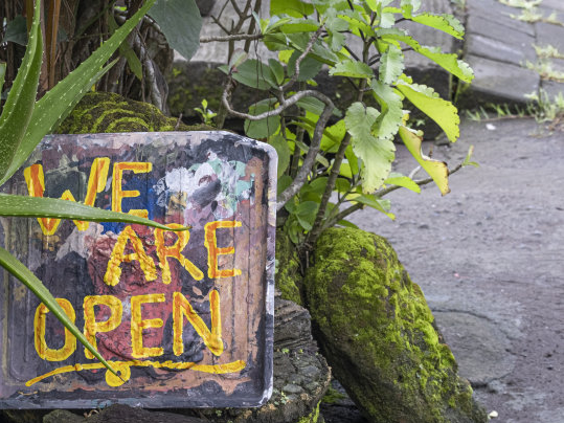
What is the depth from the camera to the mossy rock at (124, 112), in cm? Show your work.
Edges: (56, 128), (213, 128)
Real size across the line of sight ≈ 25.6 cm
Size in the image = 213 − 56 = 157 px
Focal length ≈ 1650 px
Distance = focal length × real size ÷ size in the image = 1650 × 25.6 ÷ 157 = 269.0 cm
